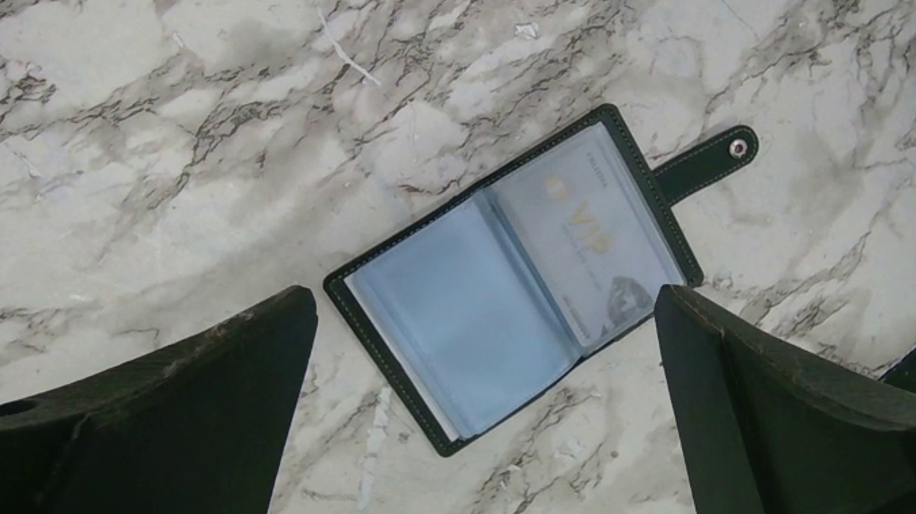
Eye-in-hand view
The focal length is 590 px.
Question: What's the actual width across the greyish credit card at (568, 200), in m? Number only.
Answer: 0.062

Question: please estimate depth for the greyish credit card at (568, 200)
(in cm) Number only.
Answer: 27.2

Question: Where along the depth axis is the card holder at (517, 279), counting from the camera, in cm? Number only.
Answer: 27.1

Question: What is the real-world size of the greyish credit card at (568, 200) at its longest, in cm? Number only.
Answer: 9.4

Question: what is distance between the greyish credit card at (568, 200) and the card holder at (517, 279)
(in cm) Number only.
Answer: 4.3

